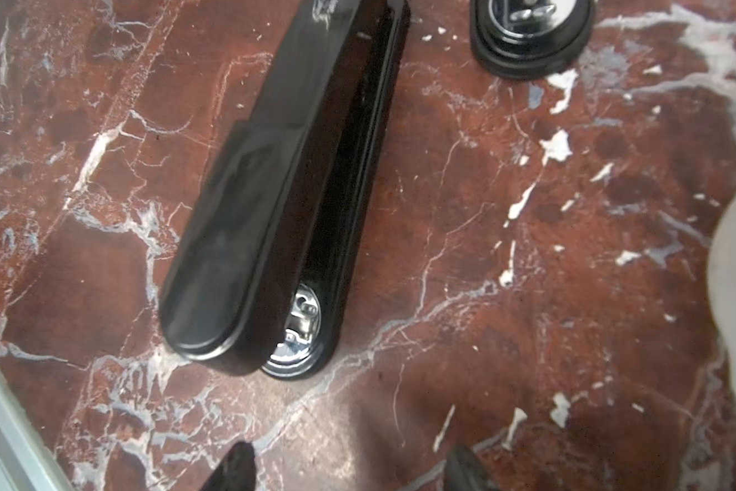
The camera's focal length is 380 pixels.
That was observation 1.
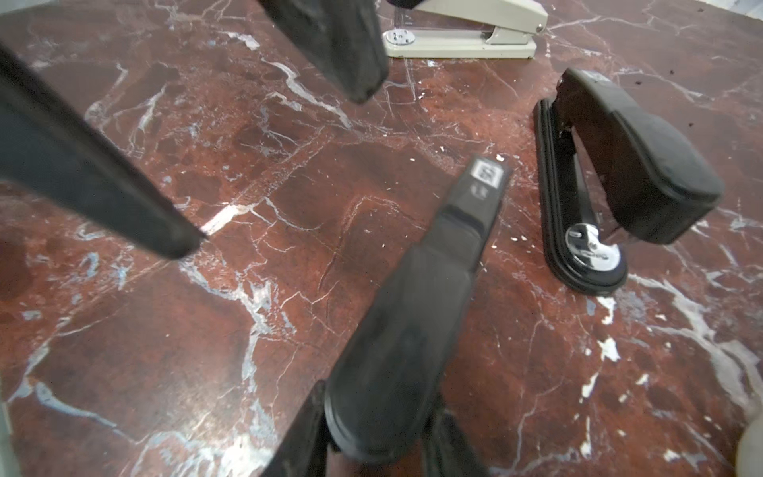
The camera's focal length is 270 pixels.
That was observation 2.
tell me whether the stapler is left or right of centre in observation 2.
right

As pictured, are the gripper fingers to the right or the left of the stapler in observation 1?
right

